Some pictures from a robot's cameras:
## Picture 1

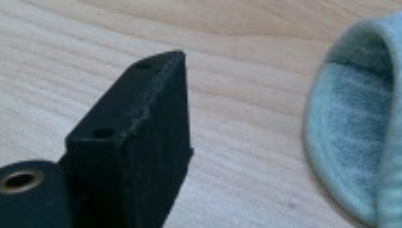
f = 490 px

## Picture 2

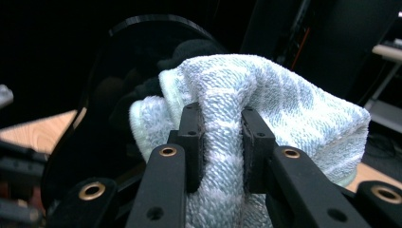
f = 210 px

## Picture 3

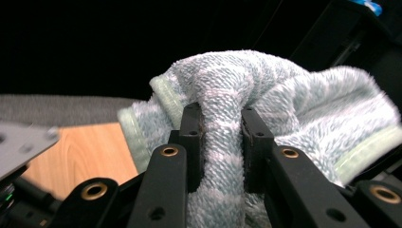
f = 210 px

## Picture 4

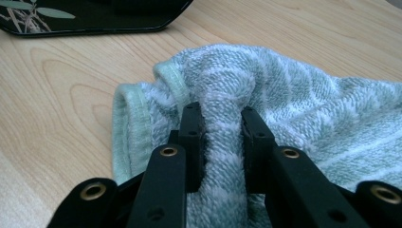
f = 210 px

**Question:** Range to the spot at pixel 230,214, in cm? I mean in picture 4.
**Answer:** It's 7.0 centimetres away.

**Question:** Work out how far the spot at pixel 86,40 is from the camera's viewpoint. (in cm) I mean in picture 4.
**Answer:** I'd say 15.0 centimetres.

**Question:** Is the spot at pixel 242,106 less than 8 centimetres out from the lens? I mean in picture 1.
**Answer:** nope

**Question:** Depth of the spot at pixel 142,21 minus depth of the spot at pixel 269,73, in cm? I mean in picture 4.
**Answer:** Estimated 6.4 centimetres.

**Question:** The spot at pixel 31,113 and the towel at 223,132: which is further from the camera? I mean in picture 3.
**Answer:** The spot at pixel 31,113 is the more distant one.

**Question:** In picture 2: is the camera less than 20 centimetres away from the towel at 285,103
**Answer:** yep

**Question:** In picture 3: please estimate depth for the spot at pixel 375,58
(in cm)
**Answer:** 140.8 centimetres, roughly.

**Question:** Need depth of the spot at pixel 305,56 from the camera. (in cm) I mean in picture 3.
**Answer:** The depth is 129.0 centimetres.

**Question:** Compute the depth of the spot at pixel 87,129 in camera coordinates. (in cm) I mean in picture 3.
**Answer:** Depth: 39.8 centimetres.

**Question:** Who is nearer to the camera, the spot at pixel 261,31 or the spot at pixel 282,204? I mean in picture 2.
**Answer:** The spot at pixel 282,204 is nearer the lens.

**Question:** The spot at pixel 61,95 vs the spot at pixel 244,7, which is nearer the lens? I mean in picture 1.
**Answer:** The spot at pixel 61,95, by the look of it.

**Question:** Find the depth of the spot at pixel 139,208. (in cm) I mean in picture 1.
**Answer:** Roughly 7.7 centimetres.

